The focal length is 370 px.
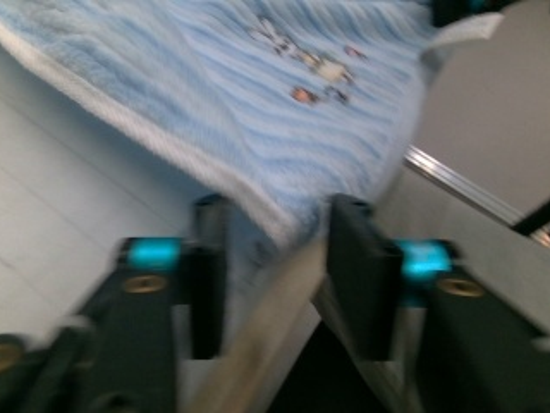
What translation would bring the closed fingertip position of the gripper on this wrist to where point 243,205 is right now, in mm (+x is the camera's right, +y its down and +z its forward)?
(-9, -8, -9)

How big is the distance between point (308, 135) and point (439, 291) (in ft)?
0.310

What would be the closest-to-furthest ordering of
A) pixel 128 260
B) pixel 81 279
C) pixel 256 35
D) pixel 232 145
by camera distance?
pixel 128 260
pixel 81 279
pixel 232 145
pixel 256 35

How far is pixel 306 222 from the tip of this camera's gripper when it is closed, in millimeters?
11

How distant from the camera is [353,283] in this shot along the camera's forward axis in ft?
0.270

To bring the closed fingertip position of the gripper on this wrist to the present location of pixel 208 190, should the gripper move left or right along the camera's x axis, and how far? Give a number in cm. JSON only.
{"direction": "left", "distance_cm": 2.2}

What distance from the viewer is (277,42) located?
19.6cm

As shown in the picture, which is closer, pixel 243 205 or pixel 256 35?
pixel 243 205

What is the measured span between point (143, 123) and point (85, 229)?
0.037m

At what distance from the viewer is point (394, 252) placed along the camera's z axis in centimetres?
7.9

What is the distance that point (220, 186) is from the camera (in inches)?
4.12

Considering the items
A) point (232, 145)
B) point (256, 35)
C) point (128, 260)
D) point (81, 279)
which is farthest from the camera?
point (256, 35)

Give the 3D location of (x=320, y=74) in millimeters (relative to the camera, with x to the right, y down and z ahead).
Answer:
(22, -66, 189)

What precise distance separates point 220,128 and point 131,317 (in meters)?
0.080

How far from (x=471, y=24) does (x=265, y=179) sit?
0.179 meters

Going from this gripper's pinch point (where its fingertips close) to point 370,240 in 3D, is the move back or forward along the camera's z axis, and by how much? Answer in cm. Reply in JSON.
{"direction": "back", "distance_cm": 3.2}

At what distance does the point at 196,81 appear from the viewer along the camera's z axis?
0.138 m

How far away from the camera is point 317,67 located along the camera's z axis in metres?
0.192

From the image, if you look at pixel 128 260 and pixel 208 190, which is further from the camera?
pixel 208 190

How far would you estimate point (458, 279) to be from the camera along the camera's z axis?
0.241 feet

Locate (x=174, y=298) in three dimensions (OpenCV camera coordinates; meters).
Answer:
(-0.018, 0.017, 0.067)

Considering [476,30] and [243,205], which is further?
[476,30]

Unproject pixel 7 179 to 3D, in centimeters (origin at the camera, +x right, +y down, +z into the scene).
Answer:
(-8.4, -0.8, 11.0)

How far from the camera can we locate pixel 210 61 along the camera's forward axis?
0.561 ft

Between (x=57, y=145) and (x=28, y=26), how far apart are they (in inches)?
1.64

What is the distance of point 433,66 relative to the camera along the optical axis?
0.219 metres
